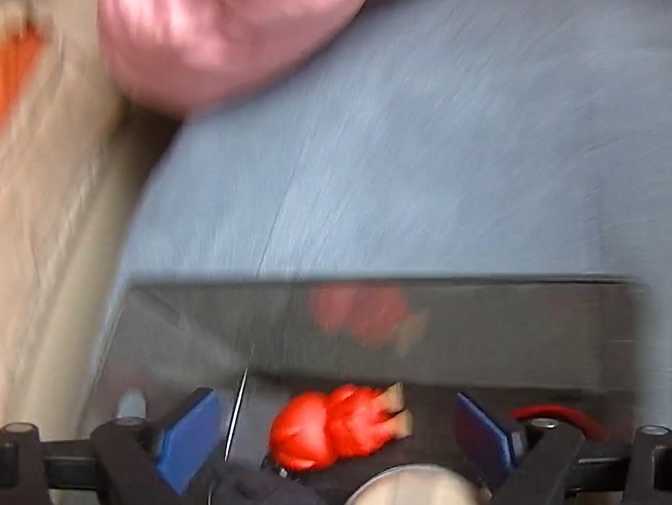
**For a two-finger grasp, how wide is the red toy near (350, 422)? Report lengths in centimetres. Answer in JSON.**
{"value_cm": 4.4}

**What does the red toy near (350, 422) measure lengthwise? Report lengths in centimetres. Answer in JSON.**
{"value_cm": 9.5}

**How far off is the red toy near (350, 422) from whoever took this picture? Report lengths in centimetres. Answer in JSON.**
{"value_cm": 32.2}

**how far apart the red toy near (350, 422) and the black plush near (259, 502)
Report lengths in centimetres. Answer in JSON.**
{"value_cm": 7.9}

